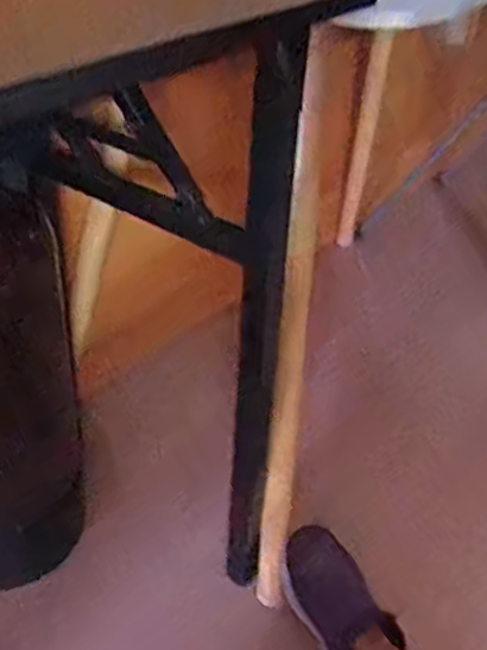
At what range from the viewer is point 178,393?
1.020 meters

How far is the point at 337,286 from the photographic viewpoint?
5.547 ft

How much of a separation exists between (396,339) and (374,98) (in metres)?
0.574

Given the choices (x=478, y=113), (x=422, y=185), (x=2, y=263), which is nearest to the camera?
(x=2, y=263)

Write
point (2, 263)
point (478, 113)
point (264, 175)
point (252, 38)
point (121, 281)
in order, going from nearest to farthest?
point (252, 38) → point (264, 175) → point (2, 263) → point (121, 281) → point (478, 113)

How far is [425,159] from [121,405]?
3.913ft

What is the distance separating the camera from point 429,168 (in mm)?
1938

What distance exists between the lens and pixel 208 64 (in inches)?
25.17

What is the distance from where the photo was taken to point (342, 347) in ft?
5.936

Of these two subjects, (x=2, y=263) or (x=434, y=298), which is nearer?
(x=2, y=263)

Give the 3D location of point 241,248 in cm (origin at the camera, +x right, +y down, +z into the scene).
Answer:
(-0.2, -7.4, 73.5)

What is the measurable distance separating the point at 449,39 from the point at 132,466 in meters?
1.188

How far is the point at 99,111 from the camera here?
0.712 meters

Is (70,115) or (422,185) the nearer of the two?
(70,115)

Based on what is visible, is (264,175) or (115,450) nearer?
(264,175)

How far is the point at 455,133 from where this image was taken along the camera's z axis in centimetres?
177.1

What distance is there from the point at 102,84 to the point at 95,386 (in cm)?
47.4

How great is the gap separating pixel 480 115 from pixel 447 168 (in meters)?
0.204

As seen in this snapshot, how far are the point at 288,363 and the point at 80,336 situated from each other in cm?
35.4

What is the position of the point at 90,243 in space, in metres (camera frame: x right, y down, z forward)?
(-0.205, -0.110, 0.998)

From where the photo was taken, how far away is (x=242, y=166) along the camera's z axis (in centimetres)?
67.0

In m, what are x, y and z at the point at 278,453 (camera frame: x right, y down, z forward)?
(0.041, 0.152, 0.883)

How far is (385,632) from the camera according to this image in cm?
81.1
